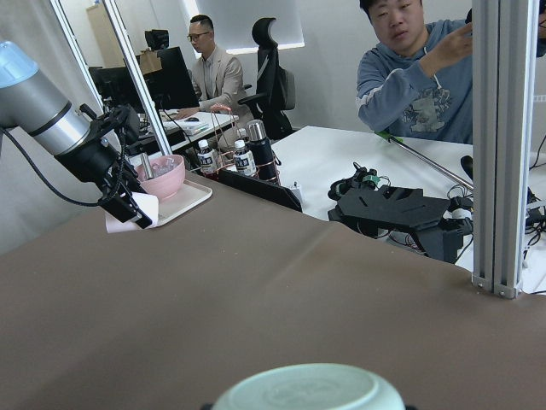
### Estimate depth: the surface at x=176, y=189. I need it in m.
1.28

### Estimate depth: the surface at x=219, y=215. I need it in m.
1.10

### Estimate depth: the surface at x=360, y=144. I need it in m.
1.53

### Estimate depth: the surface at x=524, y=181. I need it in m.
0.52

